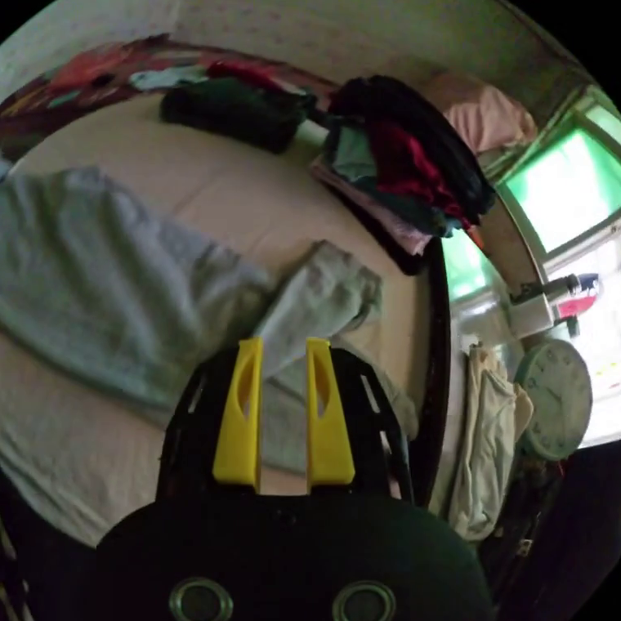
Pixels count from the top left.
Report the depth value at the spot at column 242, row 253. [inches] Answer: 18 inches
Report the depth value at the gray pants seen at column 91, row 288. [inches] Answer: 10 inches
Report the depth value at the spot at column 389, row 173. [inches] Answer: 20 inches
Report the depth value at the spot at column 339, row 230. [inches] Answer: 24 inches
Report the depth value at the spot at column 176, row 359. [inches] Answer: 12 inches
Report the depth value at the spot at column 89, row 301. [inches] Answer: 10 inches
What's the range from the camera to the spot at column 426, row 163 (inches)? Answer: 18 inches
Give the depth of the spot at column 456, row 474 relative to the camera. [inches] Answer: 16 inches
